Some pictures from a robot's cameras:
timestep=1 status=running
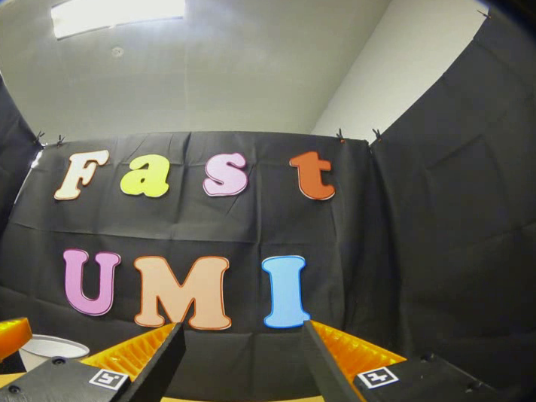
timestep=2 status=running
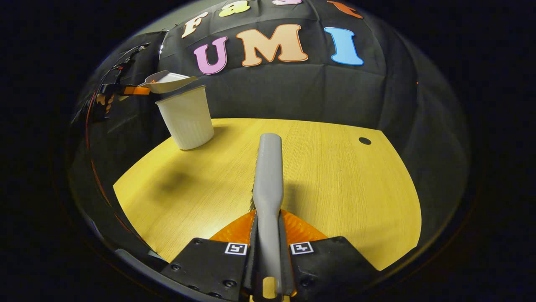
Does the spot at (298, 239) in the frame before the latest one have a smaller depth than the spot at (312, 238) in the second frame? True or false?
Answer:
false
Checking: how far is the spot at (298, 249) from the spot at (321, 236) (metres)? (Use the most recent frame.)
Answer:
roughly 0.029 m
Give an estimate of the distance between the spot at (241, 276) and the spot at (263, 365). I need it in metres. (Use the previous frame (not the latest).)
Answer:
roughly 0.386 m
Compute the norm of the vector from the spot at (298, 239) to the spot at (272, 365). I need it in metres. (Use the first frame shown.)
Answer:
roughly 0.573 m
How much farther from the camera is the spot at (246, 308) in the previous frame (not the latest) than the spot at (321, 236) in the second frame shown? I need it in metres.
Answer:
0.691 m
